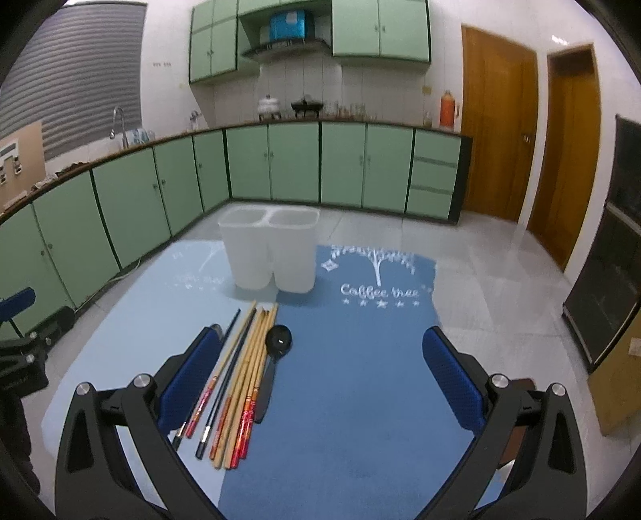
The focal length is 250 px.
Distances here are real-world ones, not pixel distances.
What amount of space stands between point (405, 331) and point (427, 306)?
71mm

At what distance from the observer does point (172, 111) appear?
1742 millimetres

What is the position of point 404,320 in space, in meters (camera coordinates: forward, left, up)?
(0.344, -0.123, -0.087)

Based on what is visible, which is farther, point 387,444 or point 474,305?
point 474,305

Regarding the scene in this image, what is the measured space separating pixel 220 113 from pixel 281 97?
0.814 m

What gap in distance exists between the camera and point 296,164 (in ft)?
6.412

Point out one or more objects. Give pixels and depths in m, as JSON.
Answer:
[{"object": "black spoon", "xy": [277, 348], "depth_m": 0.293}, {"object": "empty white two-compartment holder", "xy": [273, 256], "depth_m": 0.370}]

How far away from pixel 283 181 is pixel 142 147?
4.063 ft

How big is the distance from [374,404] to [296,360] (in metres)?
0.110

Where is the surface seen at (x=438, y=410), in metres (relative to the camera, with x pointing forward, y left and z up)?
(0.220, -0.134, -0.170)

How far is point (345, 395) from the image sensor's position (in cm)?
24.8

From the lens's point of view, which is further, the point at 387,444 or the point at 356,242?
the point at 356,242

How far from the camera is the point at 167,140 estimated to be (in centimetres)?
133.1

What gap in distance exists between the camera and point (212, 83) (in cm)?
198.5

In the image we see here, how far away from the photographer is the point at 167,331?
312 mm

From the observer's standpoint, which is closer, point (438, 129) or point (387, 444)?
point (387, 444)

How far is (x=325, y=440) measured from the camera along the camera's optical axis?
0.656ft

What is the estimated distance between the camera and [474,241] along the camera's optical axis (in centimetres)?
166.0
